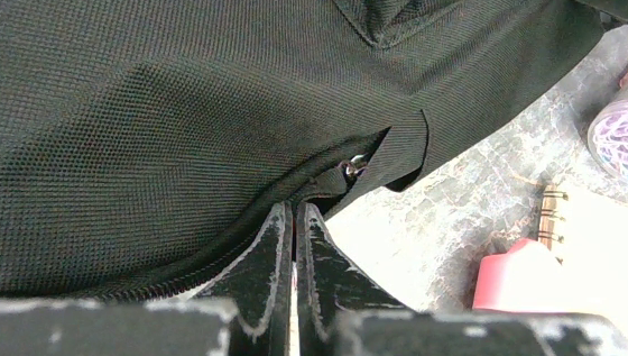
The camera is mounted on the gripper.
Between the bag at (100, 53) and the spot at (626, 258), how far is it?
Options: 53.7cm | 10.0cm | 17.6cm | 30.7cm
30.7cm

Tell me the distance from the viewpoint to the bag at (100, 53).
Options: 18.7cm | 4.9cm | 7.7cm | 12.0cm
12.0cm

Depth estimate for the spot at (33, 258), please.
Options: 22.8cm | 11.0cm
11.0cm

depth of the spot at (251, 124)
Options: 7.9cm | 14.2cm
14.2cm

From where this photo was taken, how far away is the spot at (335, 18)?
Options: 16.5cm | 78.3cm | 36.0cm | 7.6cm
16.5cm

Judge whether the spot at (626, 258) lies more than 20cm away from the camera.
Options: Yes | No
Yes

